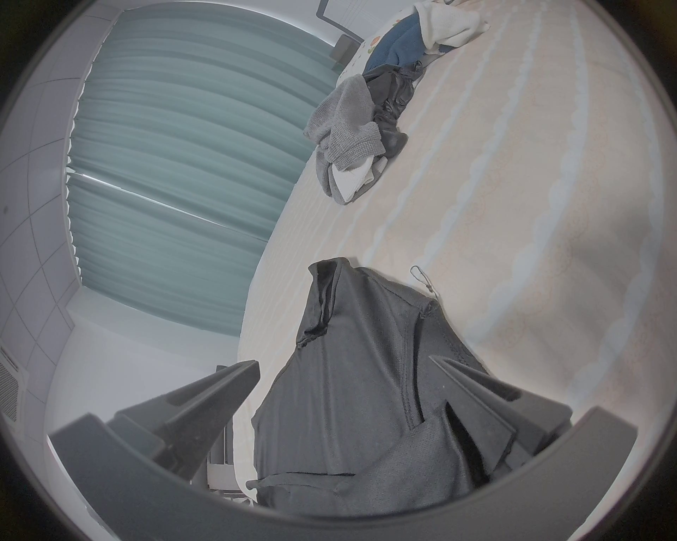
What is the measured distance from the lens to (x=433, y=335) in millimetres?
131

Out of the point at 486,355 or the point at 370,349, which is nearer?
the point at 486,355

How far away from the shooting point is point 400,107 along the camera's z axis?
26.9 centimetres

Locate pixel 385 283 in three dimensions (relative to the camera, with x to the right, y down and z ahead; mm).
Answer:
(49, 12, 184)

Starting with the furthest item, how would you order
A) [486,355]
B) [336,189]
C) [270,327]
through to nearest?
1. [270,327]
2. [336,189]
3. [486,355]

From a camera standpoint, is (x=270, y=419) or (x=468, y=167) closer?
(x=468, y=167)

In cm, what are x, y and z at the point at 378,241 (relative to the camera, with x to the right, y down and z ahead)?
(5.2, -3.7, 22.7)

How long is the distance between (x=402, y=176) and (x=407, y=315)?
0.182 meters

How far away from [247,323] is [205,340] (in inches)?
69.12

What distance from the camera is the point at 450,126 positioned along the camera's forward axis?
0.165 metres

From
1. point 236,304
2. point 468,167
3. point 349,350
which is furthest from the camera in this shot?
point 236,304

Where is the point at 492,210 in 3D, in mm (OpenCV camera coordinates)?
(123, -48, 115)

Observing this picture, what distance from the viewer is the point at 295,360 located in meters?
0.311

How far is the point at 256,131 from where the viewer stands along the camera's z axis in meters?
1.099

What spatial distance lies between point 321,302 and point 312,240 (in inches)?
8.77

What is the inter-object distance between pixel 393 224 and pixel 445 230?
72 mm

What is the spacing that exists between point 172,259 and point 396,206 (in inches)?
87.54

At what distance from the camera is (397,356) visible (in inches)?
5.91

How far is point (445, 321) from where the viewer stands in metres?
0.127

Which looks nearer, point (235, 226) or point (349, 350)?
point (349, 350)

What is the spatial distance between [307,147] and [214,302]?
6.678ft

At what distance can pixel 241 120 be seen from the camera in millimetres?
1017

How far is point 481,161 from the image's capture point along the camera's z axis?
0.128 metres
